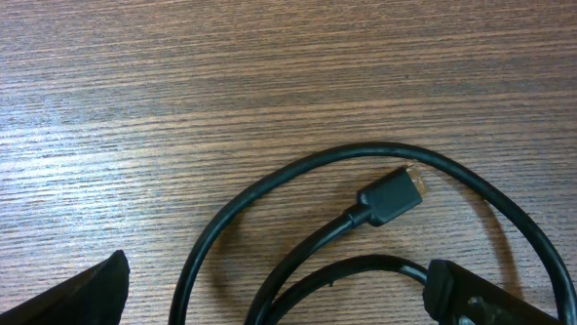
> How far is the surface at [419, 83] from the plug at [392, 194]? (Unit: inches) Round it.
They're about 2 in apart.
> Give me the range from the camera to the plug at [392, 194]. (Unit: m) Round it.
The depth is 0.12 m.
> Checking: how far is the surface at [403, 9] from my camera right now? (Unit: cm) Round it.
Maybe 13 cm.
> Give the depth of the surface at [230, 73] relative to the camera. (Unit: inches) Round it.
Somewhere near 5 in.
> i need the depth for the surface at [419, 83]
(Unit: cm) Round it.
Depth: 13 cm.
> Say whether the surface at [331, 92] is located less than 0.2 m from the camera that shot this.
Yes
